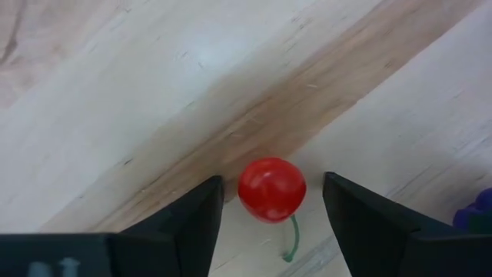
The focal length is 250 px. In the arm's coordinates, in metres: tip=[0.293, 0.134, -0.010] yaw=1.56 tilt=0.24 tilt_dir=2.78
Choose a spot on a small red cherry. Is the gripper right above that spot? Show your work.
Small red cherry: at (270, 188)
Spot straight below the gripper: (271, 184)
Error right in the picture ≈ -0.003 m
Error up in the picture ≈ 0.003 m
Picture right, in the arm's axes = (cos(yaw), sin(yaw)) = (cos(1.56), sin(1.56)) = (0.011, 1.000)
Picture up, in the arm's axes = (-sin(yaw), cos(yaw)) = (-1.000, 0.011)
Move = error right × picture right + error up × picture up = -0.003 × (0.011, 1.000) + 0.003 × (-1.000, 0.011) = (-0.003, -0.003) m
Target = tip + move = (0.293, 0.134) + (-0.003, -0.003) = (0.290, 0.131) m
Distance to move = √((-0.003)² + (-0.003)²) = 0.004 m
Lined up (within 0.02 m)? 0.004 < 0.02, so yes
